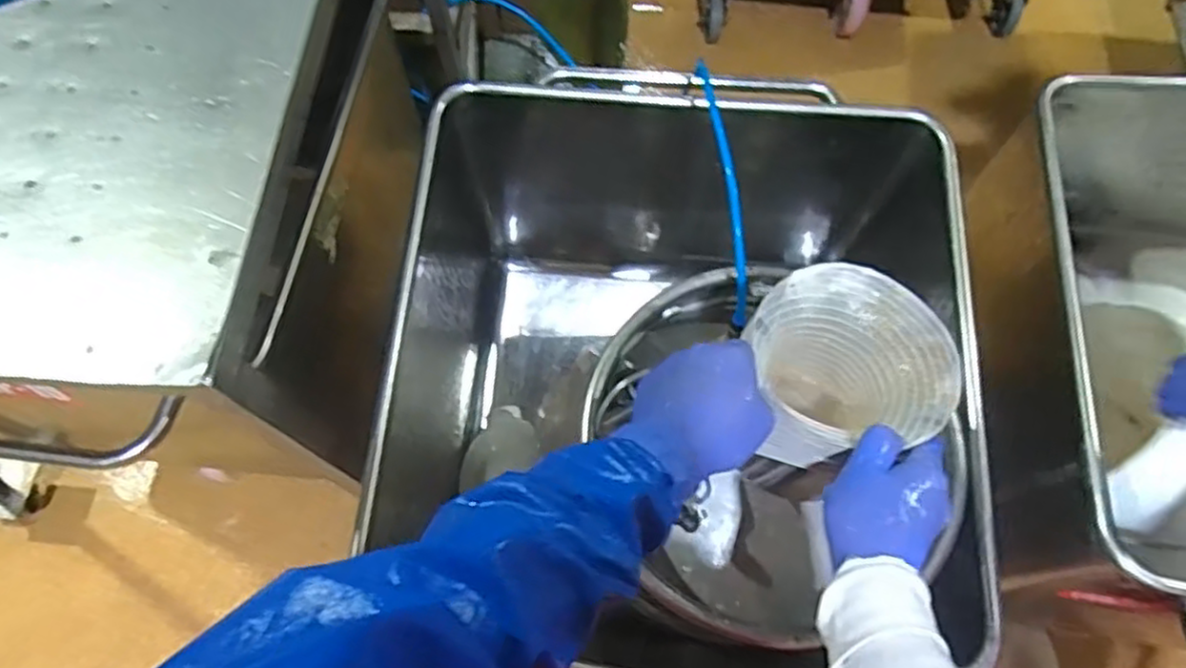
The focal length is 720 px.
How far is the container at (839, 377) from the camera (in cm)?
60.4
